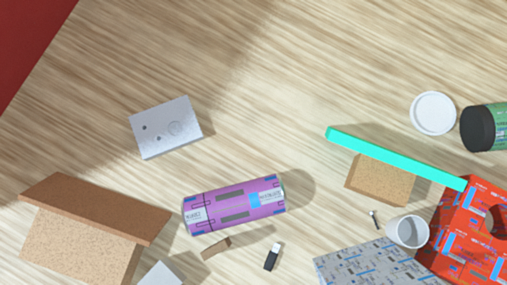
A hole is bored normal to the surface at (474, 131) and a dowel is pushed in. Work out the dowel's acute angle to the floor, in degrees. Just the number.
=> 0
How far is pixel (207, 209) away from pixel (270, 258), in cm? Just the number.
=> 11.1
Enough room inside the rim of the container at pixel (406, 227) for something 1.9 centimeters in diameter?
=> yes
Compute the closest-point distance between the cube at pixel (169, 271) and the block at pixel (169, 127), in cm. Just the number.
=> 13.4
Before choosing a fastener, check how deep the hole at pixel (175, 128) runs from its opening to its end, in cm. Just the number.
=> 0.4
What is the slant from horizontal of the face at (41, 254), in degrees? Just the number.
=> 0
